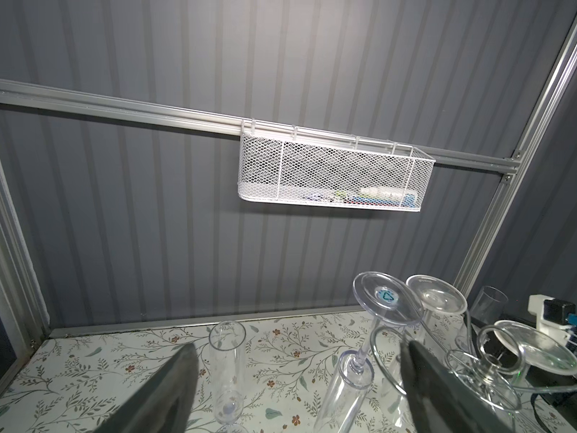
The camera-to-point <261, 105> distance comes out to 49.5 centimeters.
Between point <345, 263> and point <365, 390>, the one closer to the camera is point <365, 390>.
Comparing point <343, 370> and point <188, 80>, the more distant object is point <188, 80>.
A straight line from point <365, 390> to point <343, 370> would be 3.2 centimeters long.
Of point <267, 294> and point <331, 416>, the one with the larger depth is point <267, 294>.
